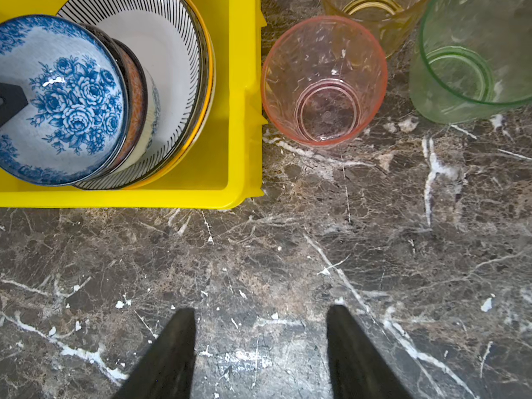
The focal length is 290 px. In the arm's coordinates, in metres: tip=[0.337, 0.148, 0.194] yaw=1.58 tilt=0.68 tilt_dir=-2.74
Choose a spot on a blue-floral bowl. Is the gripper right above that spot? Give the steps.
Blue-floral bowl: at (55, 145)
Where the gripper would land: (317, 245)
Offset right in the image ≈ -0.203 m
Offset up in the image ≈ 0.083 m
Image right, in the arm's axes = (cos(yaw), sin(yaw)) = (cos(1.58), sin(1.58)) = (-0.009, 1.000)
Image up, in the arm's axes = (-sin(yaw), cos(yaw)) = (-1.000, -0.009)
Move = offset right × image right + offset up × image up = -0.203 × (-0.009, 1.000) + 0.083 × (-1.000, -0.009) = (-0.081, -0.204) m
Target = tip + move = (0.337, 0.148) + (-0.081, -0.204) = (0.256, -0.056) m
Distance to move = √((-0.081)² + (-0.204)²) = 0.219 m
Lined up (within 0.02 m)? 0.219 ≥ 0.02, so no
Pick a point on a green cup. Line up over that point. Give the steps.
Green cup: at (505, 31)
Where the gripper would land: (317, 245)
Offset right in the image ≈ 0.145 m
Offset up in the image ≈ 0.151 m
Image right, in the arm's axes = (cos(yaw), sin(yaw)) = (cos(1.58), sin(1.58)) = (-0.009, 1.000)
Image up, in the arm's axes = (-sin(yaw), cos(yaw)) = (-1.000, -0.009)
Move = offset right × image right + offset up × image up = 0.145 × (-0.009, 1.000) + 0.151 × (-1.000, -0.009) = (-0.152, 0.144) m
Target = tip + move = (0.337, 0.148) + (-0.152, 0.144) = (0.185, 0.292) m
Distance to move = √((-0.152)² + 0.144²) = 0.209 m
Lined up before moving (within 0.02 m)? 0.209 ≥ 0.02, so no
